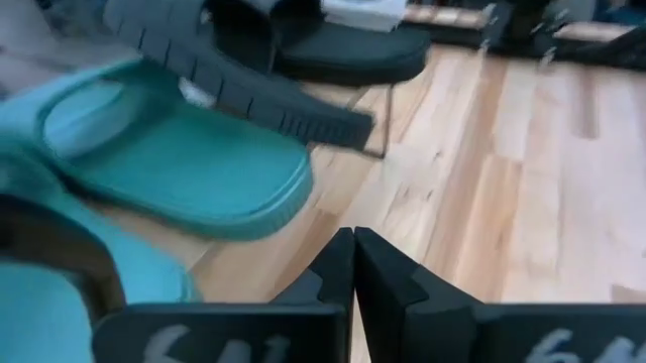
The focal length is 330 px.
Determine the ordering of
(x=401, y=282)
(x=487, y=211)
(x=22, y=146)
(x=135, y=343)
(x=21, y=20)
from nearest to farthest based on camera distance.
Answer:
(x=135, y=343)
(x=401, y=282)
(x=22, y=146)
(x=487, y=211)
(x=21, y=20)

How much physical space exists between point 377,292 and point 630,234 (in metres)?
0.409

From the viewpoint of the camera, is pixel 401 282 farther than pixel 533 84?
No

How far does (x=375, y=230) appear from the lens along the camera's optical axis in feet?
1.200

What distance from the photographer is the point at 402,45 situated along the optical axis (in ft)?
0.939

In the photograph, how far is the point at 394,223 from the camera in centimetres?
37.1

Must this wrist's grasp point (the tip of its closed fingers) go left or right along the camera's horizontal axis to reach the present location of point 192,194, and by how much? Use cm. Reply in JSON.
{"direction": "left", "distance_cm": 8.5}

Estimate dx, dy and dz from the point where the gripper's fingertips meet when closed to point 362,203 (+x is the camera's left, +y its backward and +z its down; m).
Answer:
(-0.035, -0.284, 0.003)

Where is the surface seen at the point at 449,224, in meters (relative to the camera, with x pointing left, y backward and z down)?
(-0.139, -0.365, 0.044)

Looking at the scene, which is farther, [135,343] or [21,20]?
[21,20]

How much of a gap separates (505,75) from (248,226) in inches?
22.63

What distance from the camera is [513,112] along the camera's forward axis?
49.6cm

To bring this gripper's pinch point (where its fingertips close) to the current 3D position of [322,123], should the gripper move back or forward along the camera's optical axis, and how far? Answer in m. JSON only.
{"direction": "forward", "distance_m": 0.079}

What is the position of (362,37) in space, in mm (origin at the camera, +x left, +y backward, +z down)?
(-35, -303, -137)

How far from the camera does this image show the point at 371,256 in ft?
0.262

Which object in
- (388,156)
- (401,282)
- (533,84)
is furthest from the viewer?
(533,84)

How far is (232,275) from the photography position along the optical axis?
0.339 metres

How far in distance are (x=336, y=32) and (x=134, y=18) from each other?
178mm

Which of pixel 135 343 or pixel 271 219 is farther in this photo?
pixel 271 219

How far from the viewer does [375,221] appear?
1.226 ft

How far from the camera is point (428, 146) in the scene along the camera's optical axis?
454 millimetres

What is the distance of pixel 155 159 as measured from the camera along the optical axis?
20.7 cm

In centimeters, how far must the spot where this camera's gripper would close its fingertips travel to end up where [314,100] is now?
11.1

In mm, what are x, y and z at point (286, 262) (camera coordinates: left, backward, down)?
(41, -345, 82)

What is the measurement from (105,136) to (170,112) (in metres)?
0.045

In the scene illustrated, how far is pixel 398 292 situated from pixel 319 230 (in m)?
0.311

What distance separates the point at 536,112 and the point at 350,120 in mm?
434
